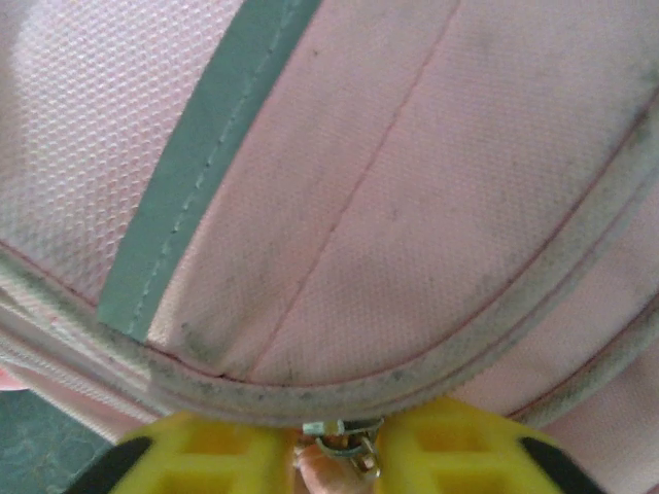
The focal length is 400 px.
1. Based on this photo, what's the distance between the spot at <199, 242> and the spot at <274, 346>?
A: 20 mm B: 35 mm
A
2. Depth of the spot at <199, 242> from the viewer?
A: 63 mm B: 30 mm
A
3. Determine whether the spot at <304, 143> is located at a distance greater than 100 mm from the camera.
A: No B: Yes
A
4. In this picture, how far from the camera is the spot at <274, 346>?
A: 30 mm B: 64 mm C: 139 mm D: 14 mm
B
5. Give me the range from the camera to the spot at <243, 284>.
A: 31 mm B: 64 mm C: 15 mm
B
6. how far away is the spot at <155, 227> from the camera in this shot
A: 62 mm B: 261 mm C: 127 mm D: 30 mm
A
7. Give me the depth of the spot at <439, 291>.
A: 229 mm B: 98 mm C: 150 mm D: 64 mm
D
